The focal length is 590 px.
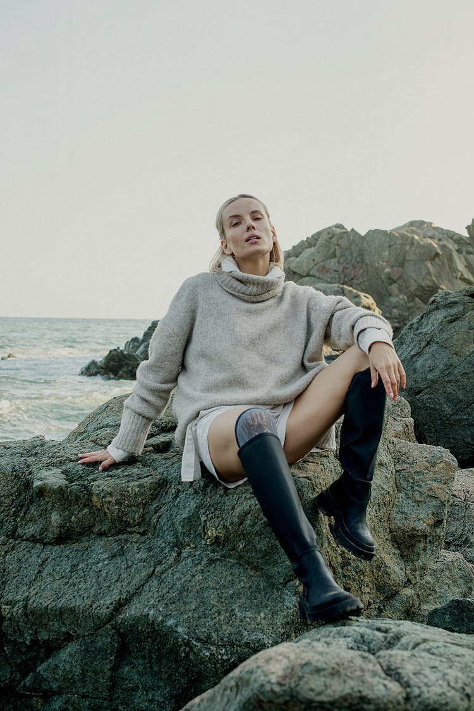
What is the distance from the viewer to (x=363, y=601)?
2.88 m

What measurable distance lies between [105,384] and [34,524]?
18.0 meters

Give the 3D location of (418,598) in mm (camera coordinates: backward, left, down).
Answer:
(-3252, -995, 1327)

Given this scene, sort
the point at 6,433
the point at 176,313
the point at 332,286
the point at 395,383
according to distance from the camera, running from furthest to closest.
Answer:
the point at 332,286 > the point at 6,433 > the point at 176,313 > the point at 395,383

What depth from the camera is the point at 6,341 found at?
43406mm

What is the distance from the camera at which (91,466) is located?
323 cm

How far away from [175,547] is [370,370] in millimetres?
1226

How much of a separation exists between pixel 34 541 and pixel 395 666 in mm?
2024

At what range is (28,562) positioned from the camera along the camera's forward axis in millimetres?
2861

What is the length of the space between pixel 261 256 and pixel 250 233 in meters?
0.15

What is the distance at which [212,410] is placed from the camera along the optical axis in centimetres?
292

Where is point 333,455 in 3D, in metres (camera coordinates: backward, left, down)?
(-3.24, -0.53, 0.55)

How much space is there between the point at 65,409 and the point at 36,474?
1137cm

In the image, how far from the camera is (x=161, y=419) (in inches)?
159

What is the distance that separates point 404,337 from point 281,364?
594 centimetres

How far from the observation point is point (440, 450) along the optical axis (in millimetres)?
3912

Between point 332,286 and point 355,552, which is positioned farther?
point 332,286

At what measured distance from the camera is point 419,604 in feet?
10.6

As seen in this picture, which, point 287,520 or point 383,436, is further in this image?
point 383,436

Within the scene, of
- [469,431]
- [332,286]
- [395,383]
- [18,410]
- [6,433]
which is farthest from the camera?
[332,286]

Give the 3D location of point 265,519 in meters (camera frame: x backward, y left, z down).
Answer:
(-2.69, -0.13, 0.74)

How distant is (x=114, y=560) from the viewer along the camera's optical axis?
2773 millimetres

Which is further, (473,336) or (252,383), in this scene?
(473,336)
